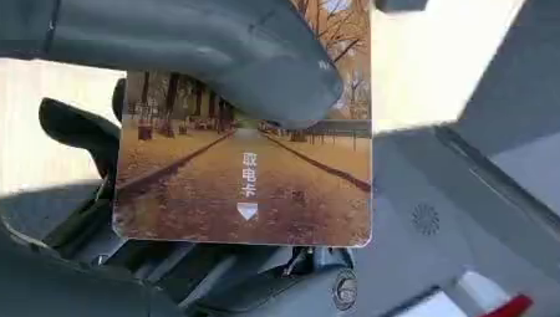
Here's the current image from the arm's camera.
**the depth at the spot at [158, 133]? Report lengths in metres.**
0.112 metres

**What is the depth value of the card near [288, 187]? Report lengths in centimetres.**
11.6 centimetres

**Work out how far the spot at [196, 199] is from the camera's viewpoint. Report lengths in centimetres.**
11.2 centimetres

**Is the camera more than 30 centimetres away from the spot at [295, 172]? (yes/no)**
no

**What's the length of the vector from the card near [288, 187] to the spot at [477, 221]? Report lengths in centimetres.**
134.2 centimetres

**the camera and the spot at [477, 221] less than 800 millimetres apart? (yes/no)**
no

